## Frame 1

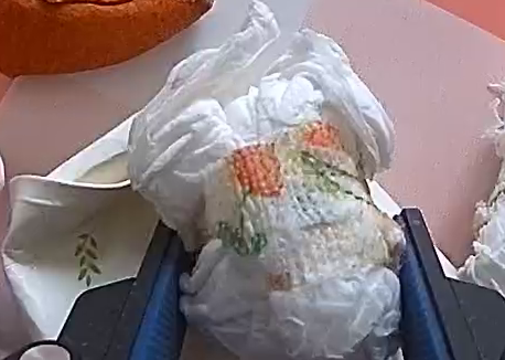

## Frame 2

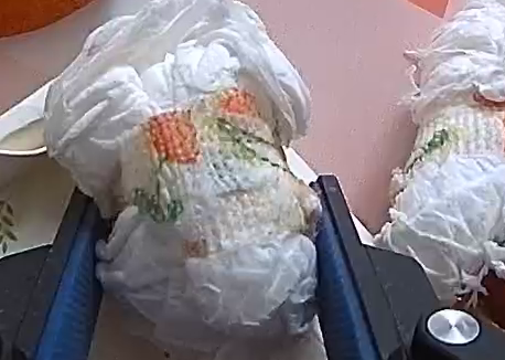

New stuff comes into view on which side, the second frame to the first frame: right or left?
Left.
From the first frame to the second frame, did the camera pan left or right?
Right.
